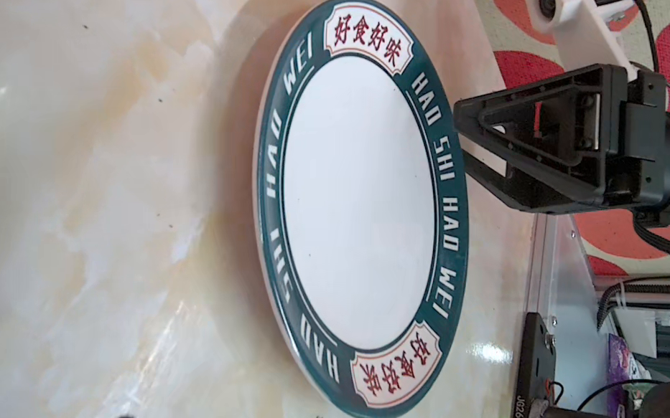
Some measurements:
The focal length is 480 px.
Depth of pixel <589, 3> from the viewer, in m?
0.270 metres

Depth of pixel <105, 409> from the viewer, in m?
0.137 metres

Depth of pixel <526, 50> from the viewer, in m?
0.489 metres

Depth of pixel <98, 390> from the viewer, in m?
0.136 metres

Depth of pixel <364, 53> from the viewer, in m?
0.234 metres

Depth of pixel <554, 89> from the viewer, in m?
0.249 metres

